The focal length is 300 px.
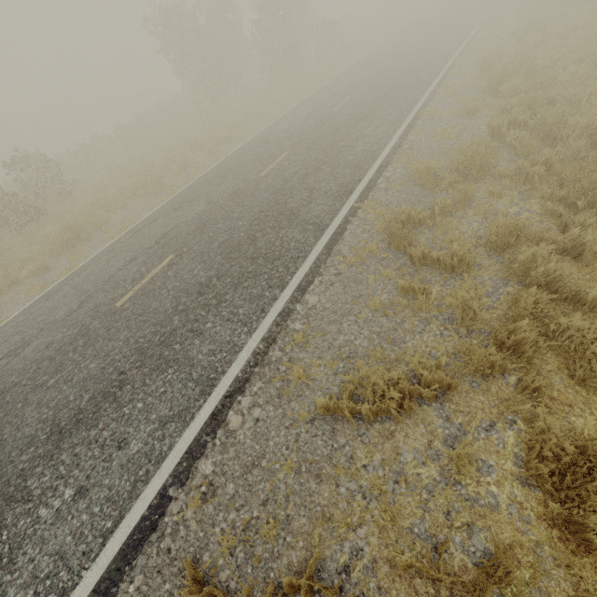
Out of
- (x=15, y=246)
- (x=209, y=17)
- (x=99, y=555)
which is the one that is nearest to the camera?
(x=99, y=555)

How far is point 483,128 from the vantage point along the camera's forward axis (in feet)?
26.5

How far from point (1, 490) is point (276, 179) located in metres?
8.61

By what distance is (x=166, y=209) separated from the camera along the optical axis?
10078 mm

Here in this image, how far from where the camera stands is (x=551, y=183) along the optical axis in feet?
19.3

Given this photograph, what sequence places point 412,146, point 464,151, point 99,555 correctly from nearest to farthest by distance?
point 99,555 → point 464,151 → point 412,146

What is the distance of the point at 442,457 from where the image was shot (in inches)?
122

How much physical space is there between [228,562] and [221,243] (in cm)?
584

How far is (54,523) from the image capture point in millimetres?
3516

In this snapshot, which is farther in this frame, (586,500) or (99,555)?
(99,555)

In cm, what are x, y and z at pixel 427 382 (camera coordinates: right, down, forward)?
(153, 100, 354)

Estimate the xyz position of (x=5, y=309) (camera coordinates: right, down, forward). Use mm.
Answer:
(-8431, 308, 8578)

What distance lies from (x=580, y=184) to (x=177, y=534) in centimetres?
809

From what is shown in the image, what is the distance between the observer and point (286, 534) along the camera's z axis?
2998 millimetres

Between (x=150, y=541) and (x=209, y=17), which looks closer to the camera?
(x=150, y=541)

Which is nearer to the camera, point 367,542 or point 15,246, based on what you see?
point 367,542

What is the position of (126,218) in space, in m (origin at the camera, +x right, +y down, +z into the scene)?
(-6.24, -2.89, 10.82)

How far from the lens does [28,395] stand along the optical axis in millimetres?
5168

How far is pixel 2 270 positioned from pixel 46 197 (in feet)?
23.6

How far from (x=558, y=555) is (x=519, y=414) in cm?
118
